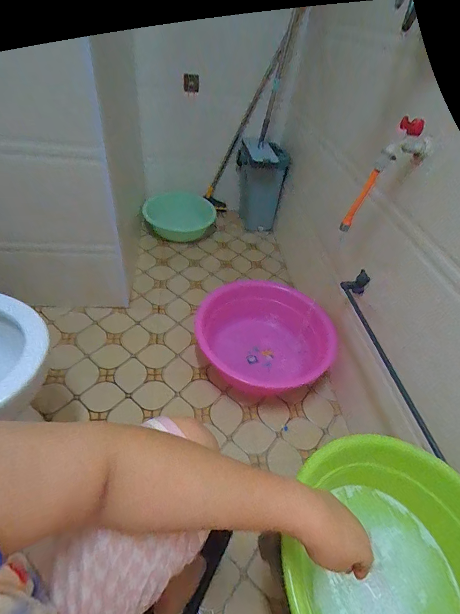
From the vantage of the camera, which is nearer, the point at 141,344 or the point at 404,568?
the point at 404,568

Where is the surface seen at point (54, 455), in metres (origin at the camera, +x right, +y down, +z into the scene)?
(-0.159, 0.135, 0.280)

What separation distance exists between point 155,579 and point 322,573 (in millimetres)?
273

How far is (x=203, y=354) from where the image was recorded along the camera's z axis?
1109mm

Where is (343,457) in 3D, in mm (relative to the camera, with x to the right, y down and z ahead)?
(189, 250, 517)

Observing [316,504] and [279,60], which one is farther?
[279,60]

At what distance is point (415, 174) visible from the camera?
0.68 m

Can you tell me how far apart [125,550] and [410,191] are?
83.7cm

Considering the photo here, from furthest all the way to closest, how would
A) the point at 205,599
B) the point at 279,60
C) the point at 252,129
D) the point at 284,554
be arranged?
the point at 252,129, the point at 279,60, the point at 205,599, the point at 284,554

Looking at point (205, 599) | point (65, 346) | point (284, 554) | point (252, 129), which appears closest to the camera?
point (284, 554)

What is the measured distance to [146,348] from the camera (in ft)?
3.55

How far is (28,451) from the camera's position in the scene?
0.860 ft

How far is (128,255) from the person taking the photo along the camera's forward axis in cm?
135.3

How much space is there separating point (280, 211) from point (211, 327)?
74.3cm

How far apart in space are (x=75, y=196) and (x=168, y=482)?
0.84 metres

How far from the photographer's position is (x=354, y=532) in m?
0.34

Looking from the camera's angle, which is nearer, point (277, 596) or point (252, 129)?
point (277, 596)

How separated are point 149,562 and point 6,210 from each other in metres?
1.03

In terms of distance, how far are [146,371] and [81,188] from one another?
57.6 centimetres

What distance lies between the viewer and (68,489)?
11.36 inches

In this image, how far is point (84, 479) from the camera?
11.76 inches

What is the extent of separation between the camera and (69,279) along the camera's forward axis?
3.894 feet

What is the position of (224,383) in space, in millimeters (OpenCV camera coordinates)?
(-16, 246, 997)
